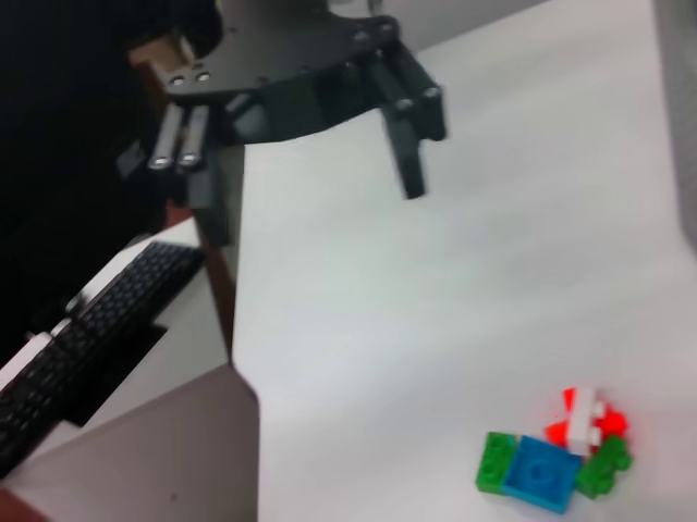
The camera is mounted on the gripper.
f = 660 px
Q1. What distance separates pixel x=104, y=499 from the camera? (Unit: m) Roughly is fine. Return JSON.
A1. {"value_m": 0.86}

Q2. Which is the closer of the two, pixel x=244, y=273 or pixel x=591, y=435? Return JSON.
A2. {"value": "pixel x=591, y=435"}

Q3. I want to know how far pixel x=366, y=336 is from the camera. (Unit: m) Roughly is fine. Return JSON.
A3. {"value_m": 0.46}

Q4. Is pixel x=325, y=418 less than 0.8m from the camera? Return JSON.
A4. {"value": true}

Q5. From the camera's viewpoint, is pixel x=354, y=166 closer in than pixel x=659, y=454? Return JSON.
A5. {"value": false}

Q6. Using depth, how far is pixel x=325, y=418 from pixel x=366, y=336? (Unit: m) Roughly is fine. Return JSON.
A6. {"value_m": 0.07}

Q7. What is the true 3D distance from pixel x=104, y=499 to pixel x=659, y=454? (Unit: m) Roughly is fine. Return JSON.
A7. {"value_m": 0.74}

